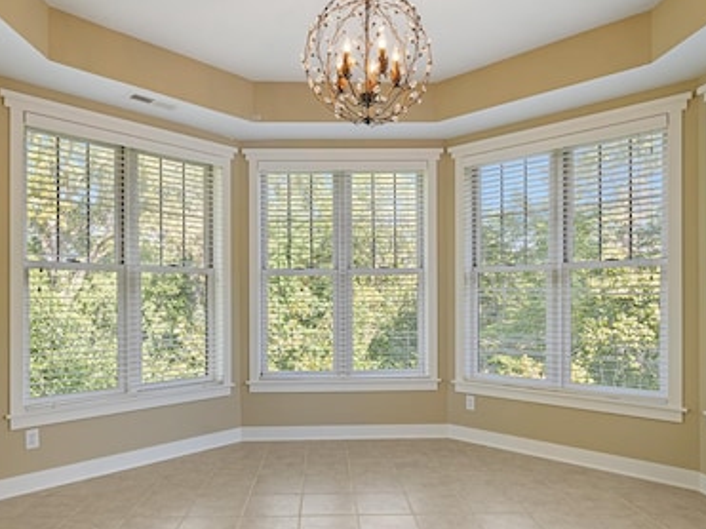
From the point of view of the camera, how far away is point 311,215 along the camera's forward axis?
4916 mm

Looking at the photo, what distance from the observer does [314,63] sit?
4059mm

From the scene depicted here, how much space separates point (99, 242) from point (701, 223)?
4.07m

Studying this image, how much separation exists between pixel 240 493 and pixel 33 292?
190 centimetres

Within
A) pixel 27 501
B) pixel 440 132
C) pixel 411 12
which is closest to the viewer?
pixel 411 12

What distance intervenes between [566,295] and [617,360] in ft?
1.94

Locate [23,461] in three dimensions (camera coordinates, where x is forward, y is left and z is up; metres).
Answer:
(3.46, 2.13, -1.28)

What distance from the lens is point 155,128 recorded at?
168 inches

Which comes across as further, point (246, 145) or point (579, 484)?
point (246, 145)

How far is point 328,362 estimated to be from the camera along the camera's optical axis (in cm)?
486

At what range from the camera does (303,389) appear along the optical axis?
15.7ft

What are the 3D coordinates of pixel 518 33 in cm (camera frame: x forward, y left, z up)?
(381, -108, 151)

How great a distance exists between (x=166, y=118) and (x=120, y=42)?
2.44ft

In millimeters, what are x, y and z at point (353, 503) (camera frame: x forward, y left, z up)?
(3297, 3, -1454)

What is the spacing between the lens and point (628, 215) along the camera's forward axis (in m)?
4.06

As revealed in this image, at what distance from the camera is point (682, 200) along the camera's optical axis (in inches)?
149

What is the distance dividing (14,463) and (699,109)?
16.3 ft

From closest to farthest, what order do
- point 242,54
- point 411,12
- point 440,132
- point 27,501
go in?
1. point 411,12
2. point 27,501
3. point 242,54
4. point 440,132

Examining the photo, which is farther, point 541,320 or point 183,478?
point 541,320

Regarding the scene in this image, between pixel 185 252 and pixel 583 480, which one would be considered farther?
pixel 185 252

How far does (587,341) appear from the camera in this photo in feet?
13.8

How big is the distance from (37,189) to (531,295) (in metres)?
3.71

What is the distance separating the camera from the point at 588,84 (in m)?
3.84
